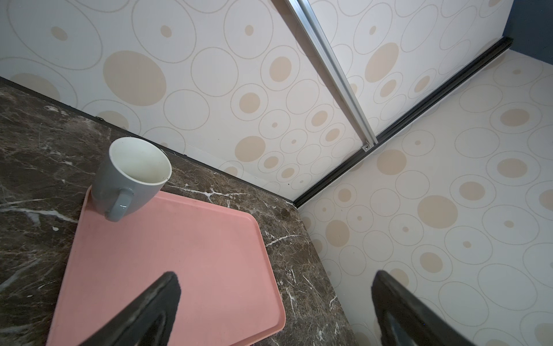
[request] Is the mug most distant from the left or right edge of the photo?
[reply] right
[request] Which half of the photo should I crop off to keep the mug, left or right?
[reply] right
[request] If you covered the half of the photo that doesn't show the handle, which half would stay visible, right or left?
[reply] left
